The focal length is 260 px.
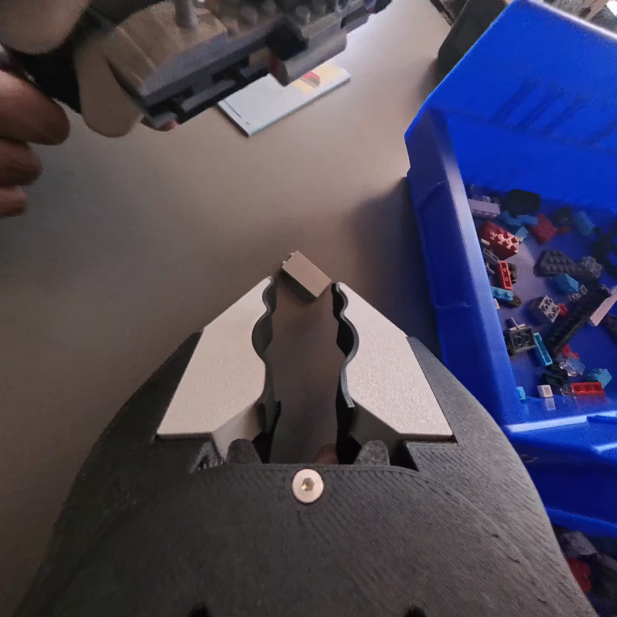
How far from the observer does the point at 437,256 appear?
0.158 meters

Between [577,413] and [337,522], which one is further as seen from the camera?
[577,413]

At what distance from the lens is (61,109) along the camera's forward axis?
0.112m

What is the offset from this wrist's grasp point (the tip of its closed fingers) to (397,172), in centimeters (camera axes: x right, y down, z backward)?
(7.6, -9.9, -6.4)

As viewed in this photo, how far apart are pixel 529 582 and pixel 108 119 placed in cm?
18.2

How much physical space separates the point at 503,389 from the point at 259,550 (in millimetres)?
128

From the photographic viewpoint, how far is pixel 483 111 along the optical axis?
176mm

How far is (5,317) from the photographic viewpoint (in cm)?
12.2

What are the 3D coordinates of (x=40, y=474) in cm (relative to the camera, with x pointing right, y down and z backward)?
(-11.5, 7.1, -11.1)

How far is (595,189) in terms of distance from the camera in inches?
9.89

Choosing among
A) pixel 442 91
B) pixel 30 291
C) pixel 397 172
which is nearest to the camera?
pixel 30 291

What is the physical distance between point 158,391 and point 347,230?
0.516ft

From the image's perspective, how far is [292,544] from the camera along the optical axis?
4.3cm

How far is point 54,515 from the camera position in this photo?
10.8 centimetres

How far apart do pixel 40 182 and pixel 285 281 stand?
14.3 centimetres

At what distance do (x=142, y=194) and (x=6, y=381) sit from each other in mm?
114

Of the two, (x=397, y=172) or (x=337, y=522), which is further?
(x=397, y=172)

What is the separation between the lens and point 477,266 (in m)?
0.140

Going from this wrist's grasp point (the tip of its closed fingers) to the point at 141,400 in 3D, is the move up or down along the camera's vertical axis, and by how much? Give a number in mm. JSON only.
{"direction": "down", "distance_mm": 40}

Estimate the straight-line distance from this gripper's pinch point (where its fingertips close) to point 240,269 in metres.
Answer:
0.042

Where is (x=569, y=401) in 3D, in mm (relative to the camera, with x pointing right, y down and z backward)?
(175, 62, -173)

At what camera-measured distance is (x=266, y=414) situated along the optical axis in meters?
0.076

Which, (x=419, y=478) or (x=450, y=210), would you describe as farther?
(x=450, y=210)

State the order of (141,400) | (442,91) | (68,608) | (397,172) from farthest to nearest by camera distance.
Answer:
(397,172) → (442,91) → (141,400) → (68,608)

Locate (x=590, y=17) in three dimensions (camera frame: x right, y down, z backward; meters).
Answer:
(1.805, -1.860, -1.655)

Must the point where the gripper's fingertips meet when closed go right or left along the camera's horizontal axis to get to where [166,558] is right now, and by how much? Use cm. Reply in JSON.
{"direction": "left", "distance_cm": 2.1}

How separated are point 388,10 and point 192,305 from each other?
1.234 ft
